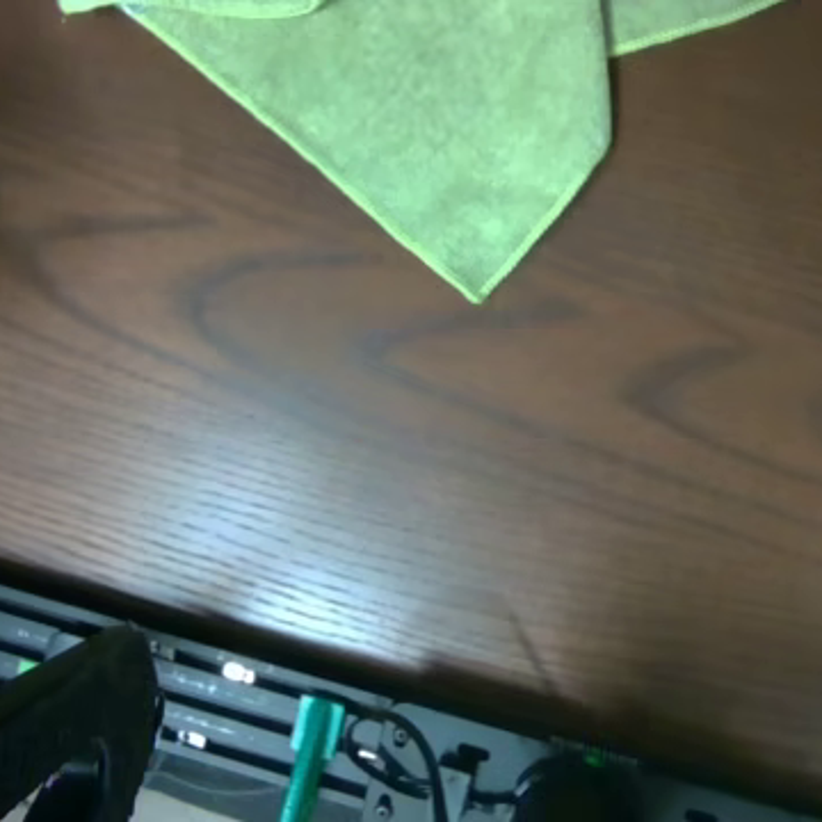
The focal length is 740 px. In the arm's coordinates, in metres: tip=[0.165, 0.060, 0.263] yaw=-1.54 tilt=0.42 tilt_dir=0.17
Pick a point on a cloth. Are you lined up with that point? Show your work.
Cloth: pixel (434, 99)
Spot straight below the gripper: (540, 472)
Error right in the image ≈ -0.052 m
Error up in the image ≈ 0.185 m
Image right, in the arm's axes = (cos(yaw), sin(yaw)) = (cos(-1.54), sin(-1.54)) = (0.031, -1.000)
Image up, in the arm's axes = (-sin(yaw), cos(yaw)) = (1.000, 0.031)
Move = error right · image right + error up · image up = -0.052 · (0.031, -1.000) + 0.185 · (1.000, 0.031) = (0.183, 0.058) m
New position = tip + move = (0.165, 0.060) + (0.183, 0.058) = (0.348, 0.118) m
Distance to move = √(0.183² + 0.058²) = 0.192 m
Lined up (within 0.02 m)? 0.192 ≥ 0.02, so no
